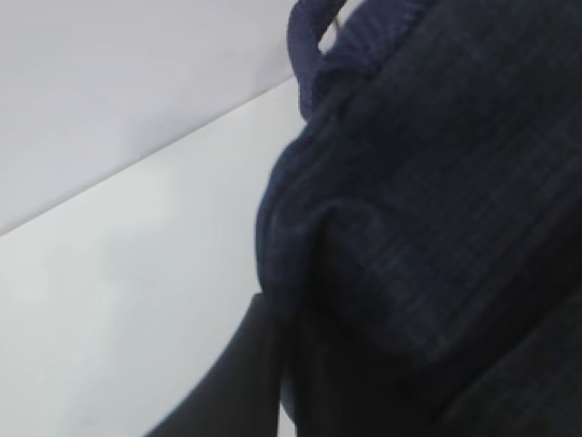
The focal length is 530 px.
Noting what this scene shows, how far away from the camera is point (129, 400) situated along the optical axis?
283mm

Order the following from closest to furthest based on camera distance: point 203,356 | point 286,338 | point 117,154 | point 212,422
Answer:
point 212,422, point 286,338, point 203,356, point 117,154

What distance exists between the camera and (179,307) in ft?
0.98

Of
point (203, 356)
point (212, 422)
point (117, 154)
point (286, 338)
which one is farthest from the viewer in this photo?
point (117, 154)

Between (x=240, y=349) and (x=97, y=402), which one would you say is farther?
(x=97, y=402)

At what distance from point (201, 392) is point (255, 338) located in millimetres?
18

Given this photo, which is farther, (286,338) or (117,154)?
(117,154)

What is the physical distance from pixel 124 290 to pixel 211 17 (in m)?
0.18

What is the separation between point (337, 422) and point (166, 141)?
31.5 centimetres

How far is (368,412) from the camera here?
0.245ft

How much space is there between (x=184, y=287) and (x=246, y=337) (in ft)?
0.70

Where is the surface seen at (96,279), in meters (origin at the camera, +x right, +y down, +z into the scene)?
(-0.120, 0.037, 0.328)

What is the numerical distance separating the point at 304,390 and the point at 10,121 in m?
0.32

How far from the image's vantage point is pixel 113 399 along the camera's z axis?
28.7 centimetres

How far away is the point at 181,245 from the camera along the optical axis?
12.55 inches

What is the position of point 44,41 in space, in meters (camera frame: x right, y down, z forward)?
(-0.141, -0.102, 0.298)

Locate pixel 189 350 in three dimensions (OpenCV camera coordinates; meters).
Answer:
(-0.054, 0.070, 0.285)

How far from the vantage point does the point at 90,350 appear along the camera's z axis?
1.003 ft

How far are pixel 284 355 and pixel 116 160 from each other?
0.30 metres

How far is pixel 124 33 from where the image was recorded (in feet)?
1.03

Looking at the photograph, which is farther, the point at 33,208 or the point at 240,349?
the point at 33,208

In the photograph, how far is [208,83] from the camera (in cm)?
36.2

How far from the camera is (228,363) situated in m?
0.09
